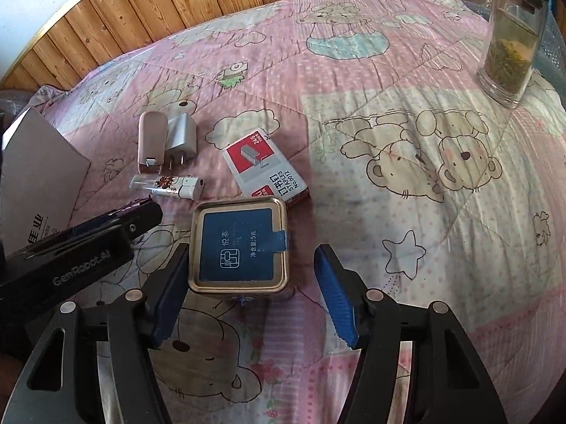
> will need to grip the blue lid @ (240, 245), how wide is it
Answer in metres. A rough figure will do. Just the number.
0.05
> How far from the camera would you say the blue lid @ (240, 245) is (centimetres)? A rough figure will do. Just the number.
11
